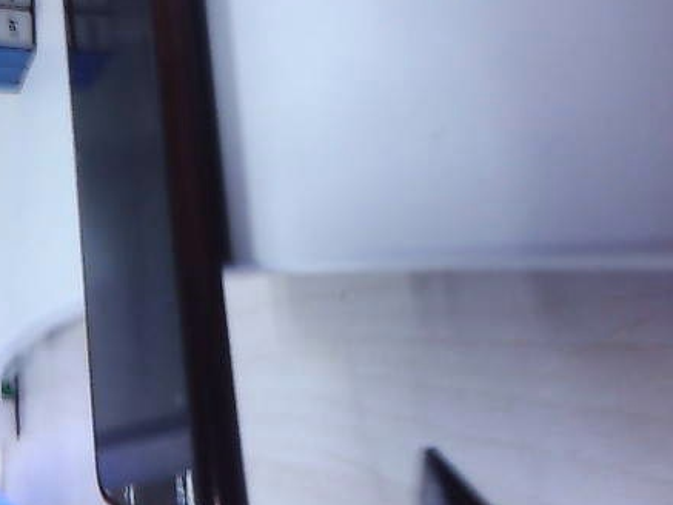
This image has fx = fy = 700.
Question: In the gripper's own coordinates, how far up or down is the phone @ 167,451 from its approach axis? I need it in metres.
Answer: 0.020 m down.

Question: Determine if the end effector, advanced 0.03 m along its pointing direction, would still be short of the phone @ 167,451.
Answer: No.

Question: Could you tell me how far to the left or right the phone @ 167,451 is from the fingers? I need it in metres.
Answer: 0.004 m to the left.

